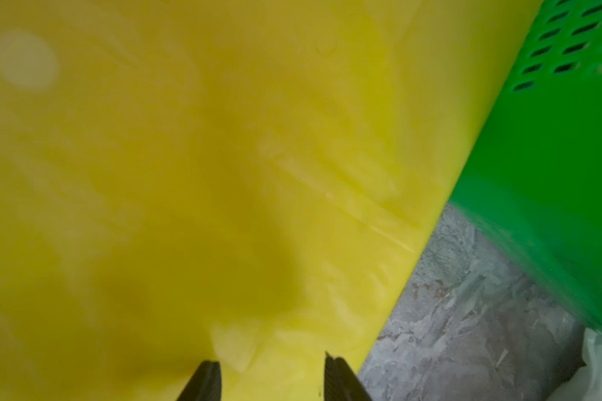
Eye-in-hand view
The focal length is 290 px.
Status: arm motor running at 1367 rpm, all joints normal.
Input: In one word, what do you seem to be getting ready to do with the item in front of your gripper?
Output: Grasping
Input: Are you pointing at the spot at (135, 122) closely enough that the miss is under 0.04 m?
Output: no
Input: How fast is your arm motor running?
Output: My arm motor is running at 1367 rpm.
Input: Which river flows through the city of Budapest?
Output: The Danube flows through Budapest.
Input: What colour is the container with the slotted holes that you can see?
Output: The container with the slotted holes is green.
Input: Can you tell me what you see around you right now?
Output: A smooth, yellow, plastic-looking sheet or packet fills most of my view, with the dark tips of my gripper at the bottom edge. On the right is a green plastic container with slotted holes, above a wrinkled grey surface. A bit of pale, plastic-like material shows in the bottom right corner.
